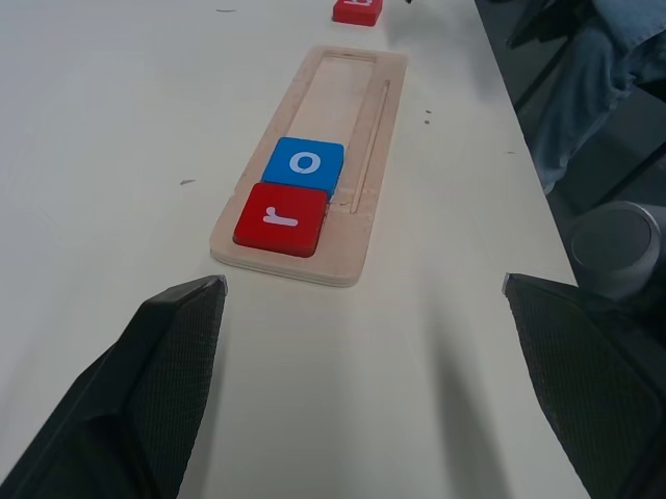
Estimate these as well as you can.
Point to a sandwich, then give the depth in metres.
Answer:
No sandwich in view, so I can't say.
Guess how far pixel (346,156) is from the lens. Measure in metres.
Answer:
I'd estimate 0.197m.
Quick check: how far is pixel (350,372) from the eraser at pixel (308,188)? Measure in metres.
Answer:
No eraser in view, so I can't say.
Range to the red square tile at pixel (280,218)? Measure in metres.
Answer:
Around 0.161m.
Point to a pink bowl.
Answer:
This photo doesn't show any pink bowl.
